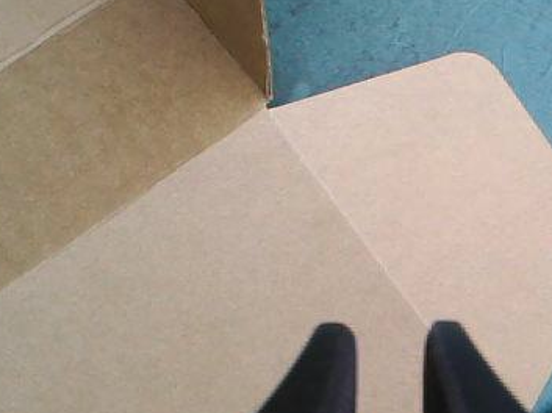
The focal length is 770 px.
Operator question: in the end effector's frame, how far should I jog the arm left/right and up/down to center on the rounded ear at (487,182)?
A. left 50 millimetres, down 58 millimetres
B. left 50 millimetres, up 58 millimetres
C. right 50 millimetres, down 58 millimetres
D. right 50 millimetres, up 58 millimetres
C
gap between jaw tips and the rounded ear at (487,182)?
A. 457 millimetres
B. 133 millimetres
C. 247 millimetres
C
